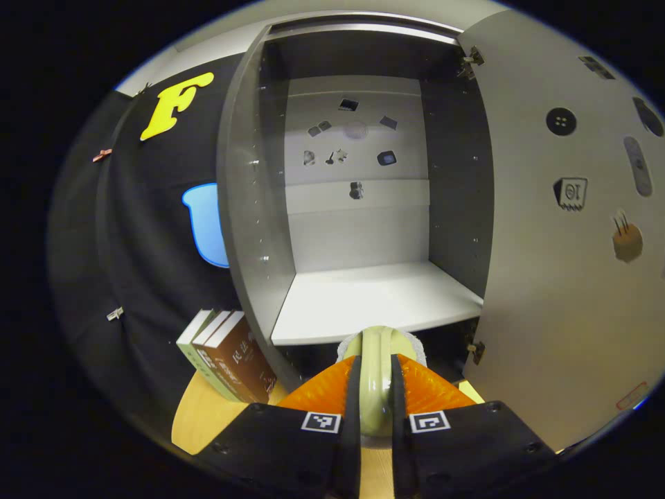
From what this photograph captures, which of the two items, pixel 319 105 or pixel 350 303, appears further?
pixel 319 105

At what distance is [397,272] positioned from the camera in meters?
0.506

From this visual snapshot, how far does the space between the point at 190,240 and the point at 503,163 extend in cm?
82.5

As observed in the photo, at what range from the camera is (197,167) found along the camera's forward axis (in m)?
0.577

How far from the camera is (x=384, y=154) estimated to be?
1.647 feet

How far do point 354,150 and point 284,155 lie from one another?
174 millimetres

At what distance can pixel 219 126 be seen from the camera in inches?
7.98

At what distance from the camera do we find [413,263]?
0.556 metres

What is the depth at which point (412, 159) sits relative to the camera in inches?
19.75

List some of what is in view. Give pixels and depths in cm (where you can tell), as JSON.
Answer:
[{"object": "grey cabinet", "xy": [244, 208], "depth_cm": 27.6}, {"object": "wooden table", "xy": [199, 415]}]

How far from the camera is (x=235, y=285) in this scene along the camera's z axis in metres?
0.257

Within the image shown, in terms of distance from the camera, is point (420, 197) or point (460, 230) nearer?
point (460, 230)

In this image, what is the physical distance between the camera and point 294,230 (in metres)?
0.541

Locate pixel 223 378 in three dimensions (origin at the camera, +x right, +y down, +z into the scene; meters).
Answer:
(-0.288, 0.347, 0.409)

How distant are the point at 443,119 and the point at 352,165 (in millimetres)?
255

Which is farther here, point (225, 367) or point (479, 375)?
point (225, 367)

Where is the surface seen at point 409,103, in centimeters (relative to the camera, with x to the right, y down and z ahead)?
(18.4, -46.1, 46.0)

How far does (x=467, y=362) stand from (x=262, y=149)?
0.599 metres
